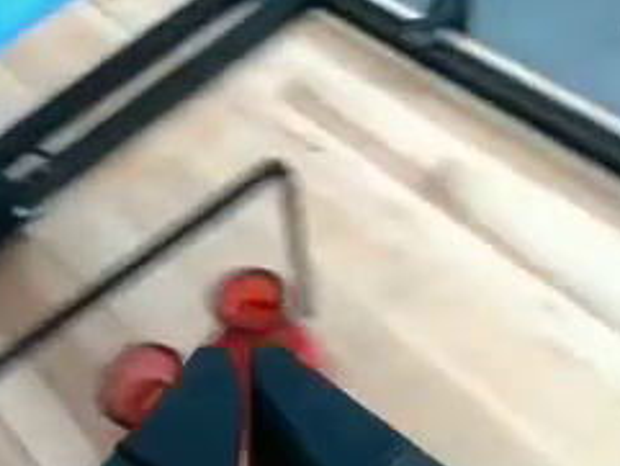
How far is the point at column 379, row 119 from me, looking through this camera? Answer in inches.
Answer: 25.5
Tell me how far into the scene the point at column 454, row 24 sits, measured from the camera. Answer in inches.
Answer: 27.1
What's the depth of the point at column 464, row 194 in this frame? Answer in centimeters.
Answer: 60.0
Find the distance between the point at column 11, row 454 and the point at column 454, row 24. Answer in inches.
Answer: 18.2
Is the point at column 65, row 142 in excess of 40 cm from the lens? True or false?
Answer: True
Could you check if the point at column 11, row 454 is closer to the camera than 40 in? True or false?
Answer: True
